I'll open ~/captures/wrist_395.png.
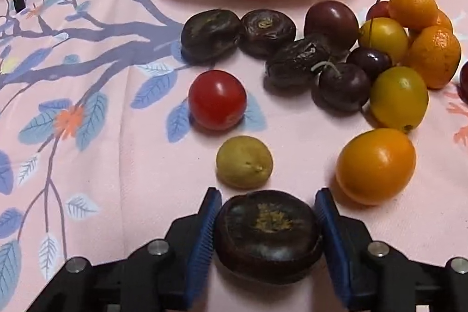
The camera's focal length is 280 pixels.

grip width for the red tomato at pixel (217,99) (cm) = 3.0
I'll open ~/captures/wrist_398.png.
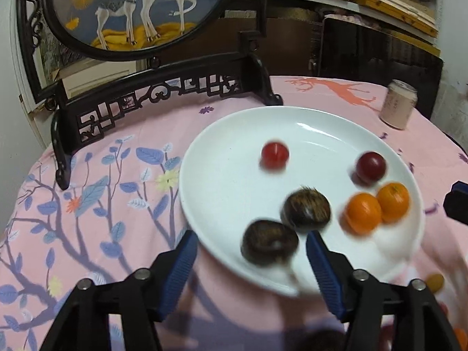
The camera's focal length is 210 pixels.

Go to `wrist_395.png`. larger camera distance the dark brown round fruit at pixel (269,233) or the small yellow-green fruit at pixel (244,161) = small yellow-green fruit
